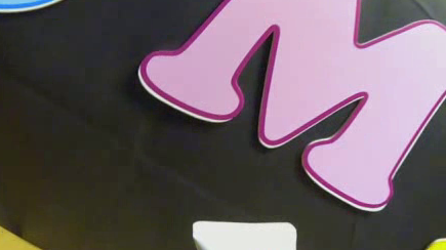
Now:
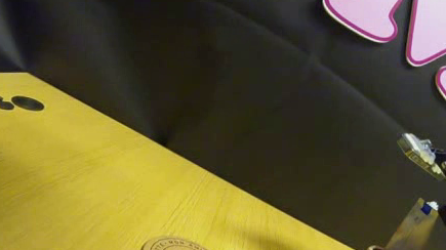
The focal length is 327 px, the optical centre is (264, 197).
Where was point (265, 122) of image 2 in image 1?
[100, 217]
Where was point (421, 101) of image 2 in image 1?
[285, 189]
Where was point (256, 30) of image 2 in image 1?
[70, 115]
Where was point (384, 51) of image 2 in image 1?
[227, 133]
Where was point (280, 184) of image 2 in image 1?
out of view
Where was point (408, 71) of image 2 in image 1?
[262, 155]
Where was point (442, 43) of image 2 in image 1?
[312, 109]
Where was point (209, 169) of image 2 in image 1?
out of view
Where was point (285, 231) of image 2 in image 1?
out of view
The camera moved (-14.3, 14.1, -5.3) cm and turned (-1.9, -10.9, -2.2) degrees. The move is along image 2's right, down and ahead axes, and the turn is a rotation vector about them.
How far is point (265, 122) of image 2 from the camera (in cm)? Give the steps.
Match in image 1: (100, 217)
Lens distortion: too large to triangulate
Depth ~ 49.4 cm
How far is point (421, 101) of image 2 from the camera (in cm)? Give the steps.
Match in image 1: (285, 189)
Lens distortion: too large to triangulate
Depth ~ 44.3 cm
